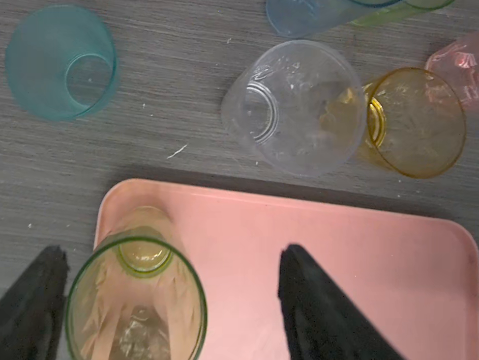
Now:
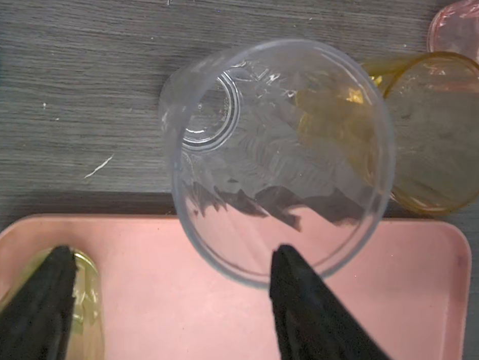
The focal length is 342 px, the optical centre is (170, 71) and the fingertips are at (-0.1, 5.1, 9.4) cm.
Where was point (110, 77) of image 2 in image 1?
[188, 89]
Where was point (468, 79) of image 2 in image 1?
[435, 89]
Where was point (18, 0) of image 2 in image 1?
[132, 37]
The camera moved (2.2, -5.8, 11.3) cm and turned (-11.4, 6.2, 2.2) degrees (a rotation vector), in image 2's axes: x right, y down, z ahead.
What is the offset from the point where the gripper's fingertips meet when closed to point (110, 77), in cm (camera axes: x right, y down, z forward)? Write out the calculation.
Match in image 1: (188, 89)
Lens distortion: small
With the camera's turn undone = (188, 89) rotated by (11.4, -6.2, -2.2) degrees = (150, 21)
Parallax in y = 21 − 77 = -56 px
Pixels from centre = 21 − 71 = -50 px
Depth = (focal length × move down − pixels from centre × move ahead) / parallax = (342 × (-5.8) − (-50) × 11.3) / (-56) = (-1983.6 − (-565)) / (-56) = -1418.6 / (-56) = 25.3 cm
Right of the camera = (x − centre x) × depth / focal length = (110 − 170) × 25.3 / 342 = -4.4 cm
Down from the camera = (y − centre y) × depth / focal length = (77 − 71) × 25.3 / 342 = 0.4 cm
From the fingertips = (right, down, depth) − fingertips = (-4.4, 0.4, 25.3) − (-0.1, 5.1, 9.4) = (-4.3, -4.7, 15.9) cm
Between the fingers? no
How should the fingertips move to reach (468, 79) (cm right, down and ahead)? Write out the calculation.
Match in image 1: (435, 89)
Lens distortion: small
With the camera's turn undone = (435, 89) rotated by (11.4, -6.2, -2.2) degrees = (382, 13)
Parallax in x = 382 − 468 = -86 px
Pixels from centre = 382 − 170 = 212 px
Depth = (focal length × move right − pixels from centre × move ahead) / parallax = (342 × 2.2 − 212 × 11.3) / (-86) = (752.4 − 2395.6) / (-86) = -1643.2 / (-86) = 19.1 cm
Right of the camera = (x − centre x) × depth / focal length = (468 − 170) × 19.1 / 342 = 16.6 cm
Down from the camera = (y − centre y) × depth / focal length = (79 − 71) × 19.1 / 342 = 0.4 cm
From the fingertips = (right, down, depth) − fingertips = (16.6, 0.4, 19.1) − (-0.1, 5.1, 9.4) = (16.7, -4.7, 9.7) cm
Between the fingers? no
